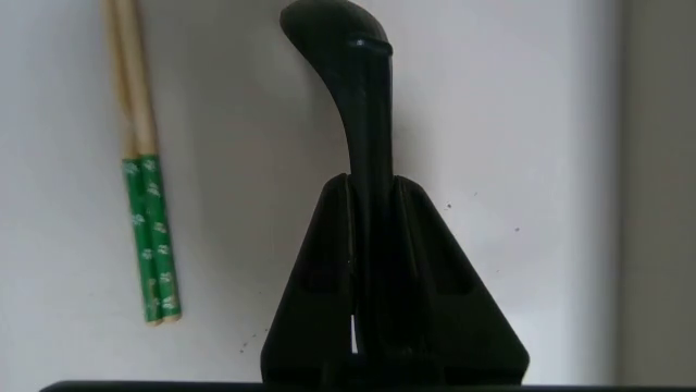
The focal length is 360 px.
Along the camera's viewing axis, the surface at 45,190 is 162 mm out.
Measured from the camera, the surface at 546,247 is 188 mm away.
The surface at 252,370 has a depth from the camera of 174 mm.
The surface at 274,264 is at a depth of 175 mm.
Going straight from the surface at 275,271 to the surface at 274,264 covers 4 mm.
